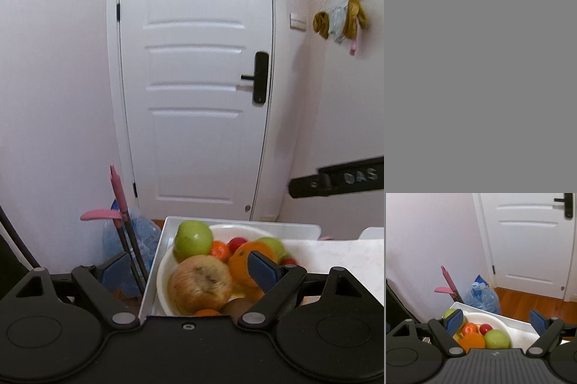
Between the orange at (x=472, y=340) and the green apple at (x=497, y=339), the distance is 52 millimetres.
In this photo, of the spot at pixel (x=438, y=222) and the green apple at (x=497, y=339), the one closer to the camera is the green apple at (x=497, y=339).
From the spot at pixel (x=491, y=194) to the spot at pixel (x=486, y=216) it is 205 millimetres.
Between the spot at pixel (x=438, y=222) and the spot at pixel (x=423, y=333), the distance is 858 millimetres.
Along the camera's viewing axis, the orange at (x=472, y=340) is 232 millimetres out.
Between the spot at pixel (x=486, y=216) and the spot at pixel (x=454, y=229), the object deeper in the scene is the spot at pixel (x=486, y=216).
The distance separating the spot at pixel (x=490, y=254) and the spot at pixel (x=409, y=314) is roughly 999 millimetres.
